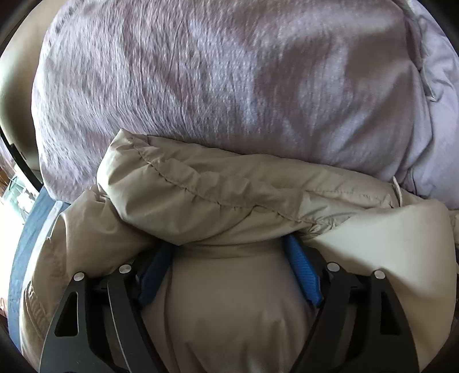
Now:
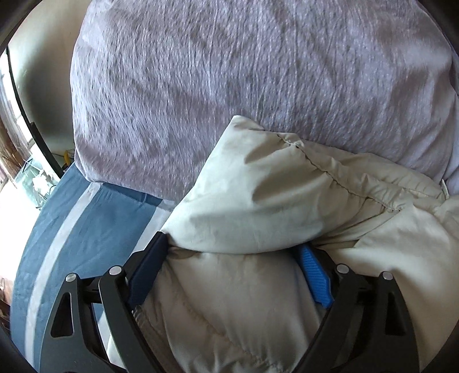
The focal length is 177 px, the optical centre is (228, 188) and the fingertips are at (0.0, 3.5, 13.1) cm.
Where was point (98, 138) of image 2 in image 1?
[53, 165]
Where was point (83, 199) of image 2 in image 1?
[51, 214]
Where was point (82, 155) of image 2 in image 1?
[45, 180]
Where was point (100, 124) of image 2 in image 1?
[52, 155]
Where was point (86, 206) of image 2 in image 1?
[53, 220]
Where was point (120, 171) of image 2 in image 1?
[68, 191]
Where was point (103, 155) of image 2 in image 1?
[58, 179]
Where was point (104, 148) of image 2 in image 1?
[58, 173]
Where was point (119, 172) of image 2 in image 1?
[67, 192]
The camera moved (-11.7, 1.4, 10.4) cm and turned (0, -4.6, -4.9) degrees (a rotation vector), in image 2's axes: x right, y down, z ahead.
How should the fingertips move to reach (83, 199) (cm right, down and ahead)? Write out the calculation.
In image 1: (51, 214)
Lens distortion: too large to triangulate
Depth ≈ 21.2 cm
Right of the camera ≈ -23.3 cm
Down from the camera ≈ 1.8 cm
Offset = (right, down, depth) − fingertips = (-23.3, 1.8, 21.2) − (0.0, 3.5, 13.1) = (-23.3, -1.7, 8.1) cm
Would closing now pinch that exact spot? no
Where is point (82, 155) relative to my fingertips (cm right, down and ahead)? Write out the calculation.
In image 1: (45, 180)
Lens distortion: too large to triangulate
Depth ≈ 17.7 cm
Right of the camera ≈ -19.9 cm
Down from the camera ≈ -4.4 cm
Offset = (right, down, depth) − fingertips = (-19.9, -4.4, 17.7) − (0.0, 3.5, 13.1) = (-19.9, -7.9, 4.6) cm
Would closing now pinch that exact spot? no
